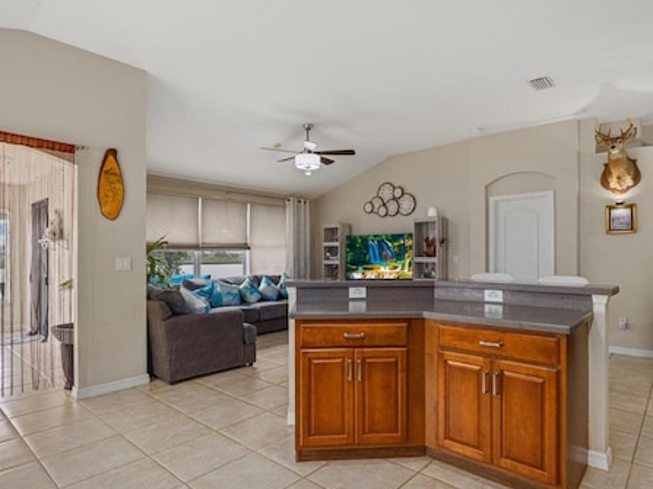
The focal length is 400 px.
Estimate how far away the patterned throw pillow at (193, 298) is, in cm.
410.2
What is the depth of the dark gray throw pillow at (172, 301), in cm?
390.7
